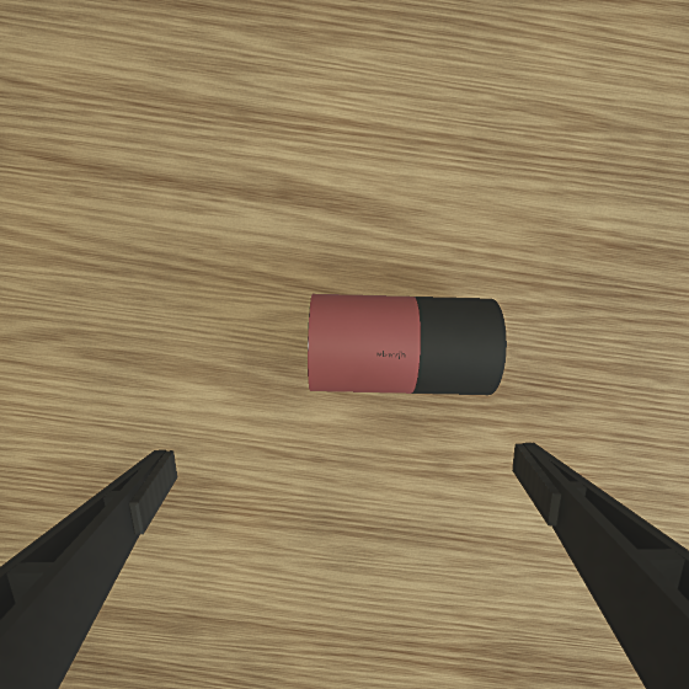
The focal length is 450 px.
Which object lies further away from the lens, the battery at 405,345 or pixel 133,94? Pixel 133,94
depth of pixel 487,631 About 185 mm
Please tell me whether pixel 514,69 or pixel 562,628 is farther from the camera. Pixel 562,628
